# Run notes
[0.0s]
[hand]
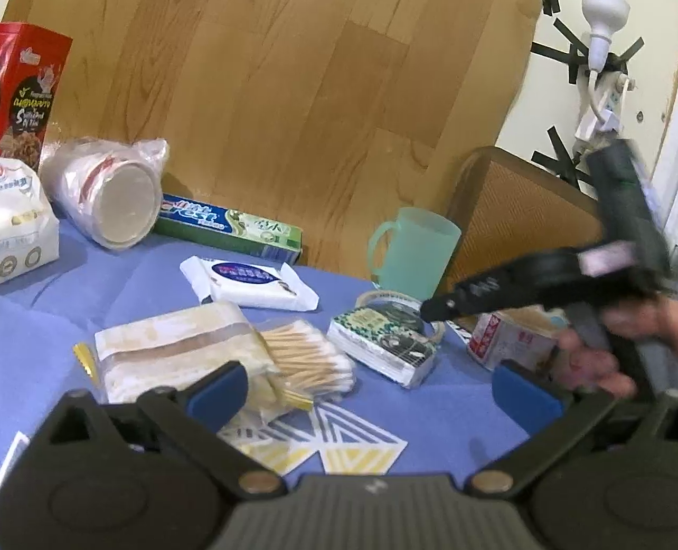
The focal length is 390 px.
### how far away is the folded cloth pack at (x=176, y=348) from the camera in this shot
~16.1 centimeters

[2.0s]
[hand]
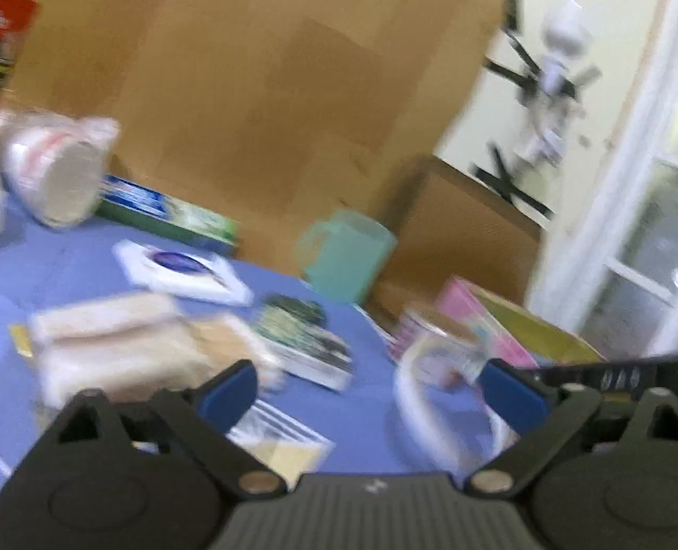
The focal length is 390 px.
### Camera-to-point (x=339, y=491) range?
~5.7 centimeters

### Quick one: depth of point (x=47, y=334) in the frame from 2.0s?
~13.8 centimeters

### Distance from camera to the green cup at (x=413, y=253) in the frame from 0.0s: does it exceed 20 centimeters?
yep

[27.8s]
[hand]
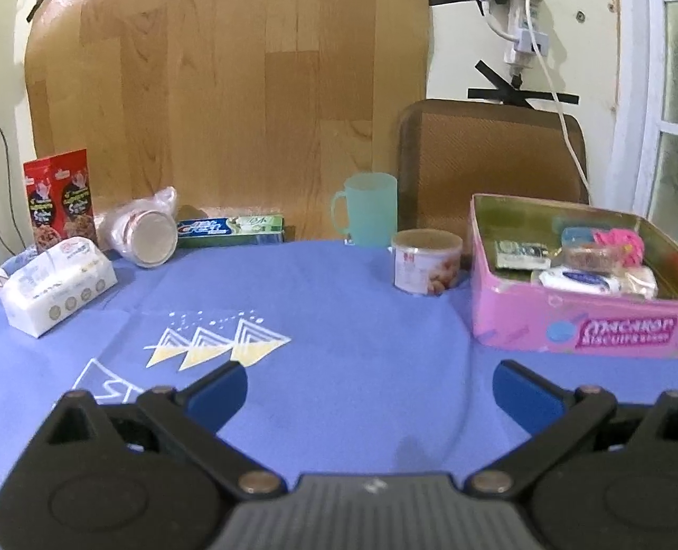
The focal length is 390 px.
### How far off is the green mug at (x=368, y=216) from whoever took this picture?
~56.2 centimeters

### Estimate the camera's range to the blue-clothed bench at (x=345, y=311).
~40.0 centimeters

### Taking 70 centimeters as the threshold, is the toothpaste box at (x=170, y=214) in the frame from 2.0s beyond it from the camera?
nope

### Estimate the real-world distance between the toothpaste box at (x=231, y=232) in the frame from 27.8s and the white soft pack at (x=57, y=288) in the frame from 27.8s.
~28.7 centimeters

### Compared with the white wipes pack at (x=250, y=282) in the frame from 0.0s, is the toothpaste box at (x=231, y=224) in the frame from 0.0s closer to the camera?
nope

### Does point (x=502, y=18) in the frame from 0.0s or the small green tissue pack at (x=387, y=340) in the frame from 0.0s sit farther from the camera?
point (x=502, y=18) in the frame from 0.0s

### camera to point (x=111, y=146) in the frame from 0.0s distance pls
~32.6 centimeters

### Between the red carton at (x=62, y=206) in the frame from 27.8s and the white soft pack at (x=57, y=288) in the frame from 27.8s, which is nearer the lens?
the white soft pack

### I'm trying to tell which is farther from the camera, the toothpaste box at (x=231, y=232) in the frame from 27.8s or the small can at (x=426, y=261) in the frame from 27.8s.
the toothpaste box

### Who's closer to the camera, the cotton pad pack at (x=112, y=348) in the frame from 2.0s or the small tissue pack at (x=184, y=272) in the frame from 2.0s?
the cotton pad pack

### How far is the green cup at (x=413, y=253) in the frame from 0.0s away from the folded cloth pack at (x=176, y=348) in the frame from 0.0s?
~32.6 centimeters

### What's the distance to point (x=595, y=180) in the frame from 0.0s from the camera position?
~16.4 centimeters

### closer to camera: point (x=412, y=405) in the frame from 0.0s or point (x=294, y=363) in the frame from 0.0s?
point (x=294, y=363) in the frame from 0.0s

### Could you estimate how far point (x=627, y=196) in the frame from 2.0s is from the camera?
~66.0 centimeters

